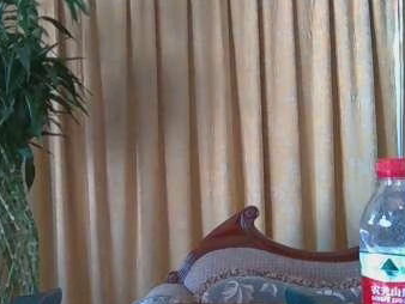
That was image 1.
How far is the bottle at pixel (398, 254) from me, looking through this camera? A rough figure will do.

Roughly 45 centimetres from the viewpoint.

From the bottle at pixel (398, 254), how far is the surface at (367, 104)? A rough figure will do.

roughly 201 centimetres

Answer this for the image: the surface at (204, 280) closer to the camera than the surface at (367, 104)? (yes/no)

yes

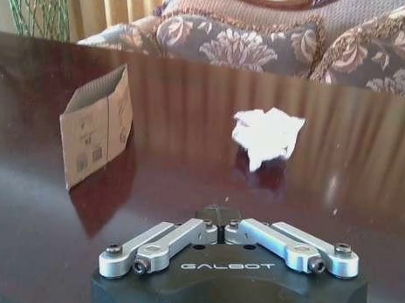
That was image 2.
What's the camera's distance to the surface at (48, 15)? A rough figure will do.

196 centimetres.

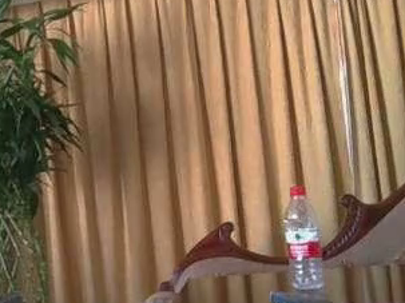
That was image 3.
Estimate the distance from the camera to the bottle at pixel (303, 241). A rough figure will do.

About 108 centimetres.

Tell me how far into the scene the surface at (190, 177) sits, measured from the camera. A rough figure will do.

It's roughly 306 centimetres from the lens.

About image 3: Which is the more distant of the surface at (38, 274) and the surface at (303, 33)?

The surface at (303, 33) is the farther one.

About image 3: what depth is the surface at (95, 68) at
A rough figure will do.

Depth: 314 centimetres.

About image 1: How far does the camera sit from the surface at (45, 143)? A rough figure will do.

About 250 centimetres from the camera.

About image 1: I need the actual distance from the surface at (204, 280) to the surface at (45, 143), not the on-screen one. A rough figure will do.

Estimated: 127 centimetres.

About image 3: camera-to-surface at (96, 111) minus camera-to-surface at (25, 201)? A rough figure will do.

Around 68 centimetres deeper.

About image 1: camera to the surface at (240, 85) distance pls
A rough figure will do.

It's about 245 centimetres away.

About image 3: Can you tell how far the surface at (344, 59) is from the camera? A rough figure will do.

Maybe 309 centimetres.

